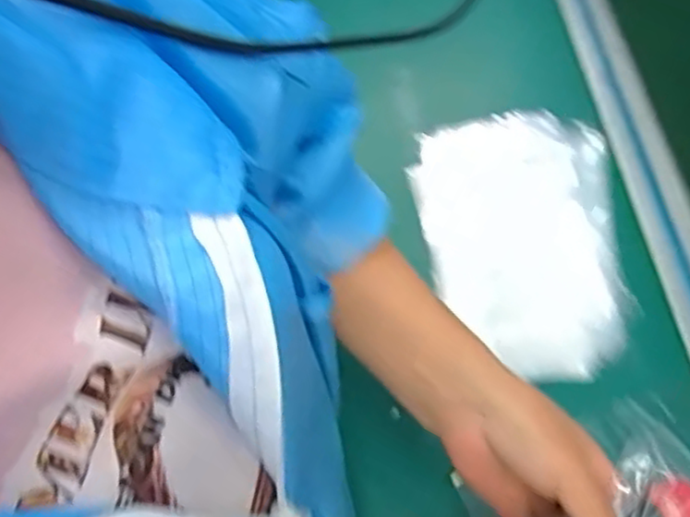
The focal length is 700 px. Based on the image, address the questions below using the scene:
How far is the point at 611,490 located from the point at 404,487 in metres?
0.177

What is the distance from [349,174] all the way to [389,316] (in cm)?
8.7

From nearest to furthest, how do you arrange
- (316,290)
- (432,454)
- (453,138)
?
(316,290) → (432,454) → (453,138)

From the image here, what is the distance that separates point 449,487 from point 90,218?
37.4 centimetres

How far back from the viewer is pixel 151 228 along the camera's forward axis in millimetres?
217

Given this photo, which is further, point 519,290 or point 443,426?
point 519,290

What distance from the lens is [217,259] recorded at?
0.218 metres

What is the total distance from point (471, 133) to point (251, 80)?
1.429 feet

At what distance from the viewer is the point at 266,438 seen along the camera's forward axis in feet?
0.740

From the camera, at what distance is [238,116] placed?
272 mm

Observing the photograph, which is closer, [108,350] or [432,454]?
[108,350]

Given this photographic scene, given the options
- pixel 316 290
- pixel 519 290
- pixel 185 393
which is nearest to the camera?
pixel 185 393

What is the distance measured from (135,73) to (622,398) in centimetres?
44.1

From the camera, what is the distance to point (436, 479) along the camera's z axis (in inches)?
19.96

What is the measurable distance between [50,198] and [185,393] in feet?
0.244

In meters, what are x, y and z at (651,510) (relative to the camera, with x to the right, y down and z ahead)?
(0.159, 0.131, 0.371)

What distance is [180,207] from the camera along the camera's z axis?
0.223 metres

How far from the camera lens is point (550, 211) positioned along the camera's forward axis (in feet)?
2.036

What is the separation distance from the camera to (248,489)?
0.244 meters

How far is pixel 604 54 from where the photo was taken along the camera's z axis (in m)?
0.713

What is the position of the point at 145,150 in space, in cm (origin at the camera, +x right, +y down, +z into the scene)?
(-6.3, -3.4, 22.0)

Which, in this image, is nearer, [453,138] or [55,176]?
[55,176]

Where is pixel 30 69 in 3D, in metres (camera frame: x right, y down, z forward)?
(-0.086, -0.052, 0.189)
